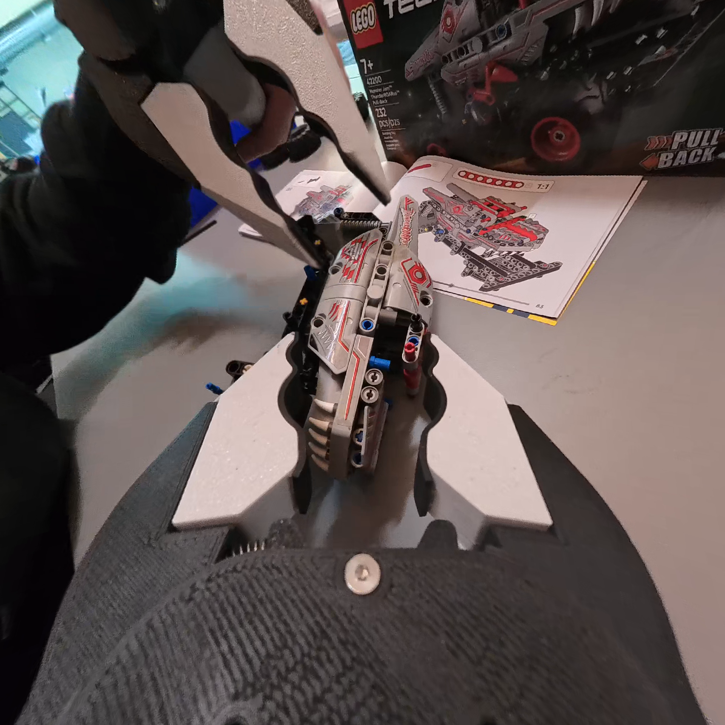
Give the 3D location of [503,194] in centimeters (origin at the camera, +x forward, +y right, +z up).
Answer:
(24.0, 11.1, 13.3)

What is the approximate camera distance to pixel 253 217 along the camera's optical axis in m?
0.144

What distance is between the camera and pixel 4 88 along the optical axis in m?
3.898

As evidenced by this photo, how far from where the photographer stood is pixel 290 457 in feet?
0.242

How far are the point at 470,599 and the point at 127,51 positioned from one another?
0.218 meters

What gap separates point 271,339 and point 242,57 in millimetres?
175

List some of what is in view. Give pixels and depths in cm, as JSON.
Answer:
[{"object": "open instruction booklet", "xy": [510, 243], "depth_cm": 21.3}]

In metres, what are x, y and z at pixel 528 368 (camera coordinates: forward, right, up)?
(0.163, 0.089, -0.003)

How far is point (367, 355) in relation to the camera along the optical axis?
12.9cm

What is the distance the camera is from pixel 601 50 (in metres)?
0.166

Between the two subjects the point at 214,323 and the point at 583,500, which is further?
the point at 214,323

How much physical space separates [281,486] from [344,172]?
39.9 cm

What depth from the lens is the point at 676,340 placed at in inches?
5.63

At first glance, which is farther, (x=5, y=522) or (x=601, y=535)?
(x=5, y=522)

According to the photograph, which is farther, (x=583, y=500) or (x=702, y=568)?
(x=702, y=568)

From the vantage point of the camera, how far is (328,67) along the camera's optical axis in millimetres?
123

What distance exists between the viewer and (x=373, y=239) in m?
0.157

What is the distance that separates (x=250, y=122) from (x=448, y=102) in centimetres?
15.5
